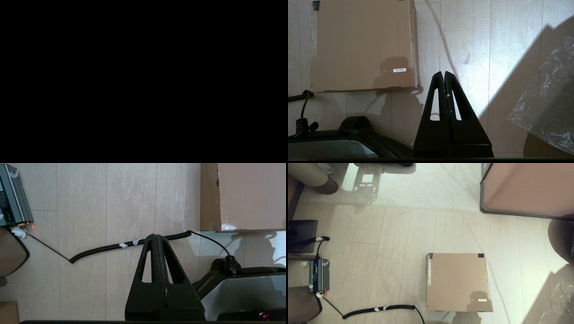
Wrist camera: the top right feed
[INFO] estimated depth of the small white label at [399, 70] (millimeters): 493
[INFO] depth diff the spot at [480, 104] - the spot at [340, 33] (millimeters): 146
[INFO] depth to the spot at [542, 135] (millimeters): 554
[INFO] farther from lens, the spot at [332, 133] or the spot at [471, 53]: spot at [471, 53]
[INFO] the small white label at [399, 70] / the spot at [390, 107] distance (millimeters): 235
